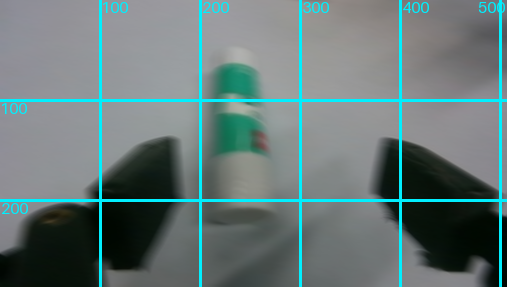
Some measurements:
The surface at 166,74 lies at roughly 0.167 meters from the camera.
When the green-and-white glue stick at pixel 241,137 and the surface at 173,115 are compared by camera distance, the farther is the surface at 173,115.
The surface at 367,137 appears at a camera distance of 0.160 meters.
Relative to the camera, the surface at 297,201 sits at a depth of 0.133 meters.
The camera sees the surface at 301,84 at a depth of 0.177 meters.
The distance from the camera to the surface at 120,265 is 0.070 meters.
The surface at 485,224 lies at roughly 0.063 meters from the camera.
